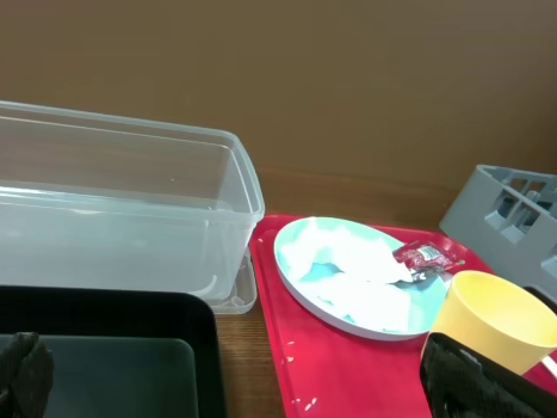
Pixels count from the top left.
left or right from the jaws to the napkin at pixel (x=350, y=269): right
the napkin at pixel (x=350, y=269) approach depth from the jaw tips (m): 0.270
